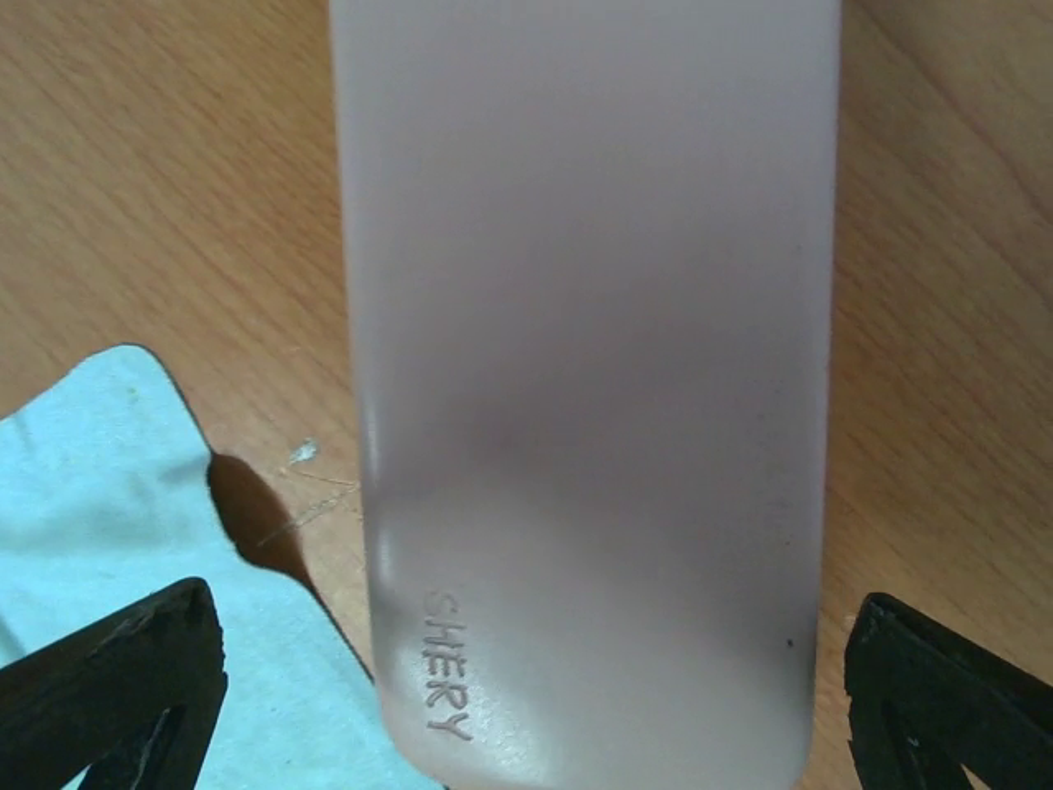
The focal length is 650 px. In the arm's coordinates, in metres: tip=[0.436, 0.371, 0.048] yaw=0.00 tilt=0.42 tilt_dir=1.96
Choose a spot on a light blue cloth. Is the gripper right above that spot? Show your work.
Light blue cloth: at (107, 514)
Spot straight below the gripper: (536, 610)
Gap right in the image ≈ -0.101 m
Gap up in the image ≈ 0.002 m
Image right, in the arm's axes = (cos(yaw), sin(yaw)) = (cos(0.00), sin(0.00)) = (1.000, 0.000)
Image up, in the arm's axes = (-sin(yaw), cos(yaw)) = (0.000, 1.000)
Move = gap right · image right + gap up · image up = -0.101 · (1.000, 0.000) + 0.002 · (0.000, 1.000) = (-0.101, 0.002) m
New position = tip + move = (0.436, 0.371) + (-0.101, 0.002) = (0.335, 0.373) m
Length of the move = √((-0.101)² + 0.002²) = 0.101 m
Lined up (within 0.02 m)? 0.101 ≥ 0.02, so no
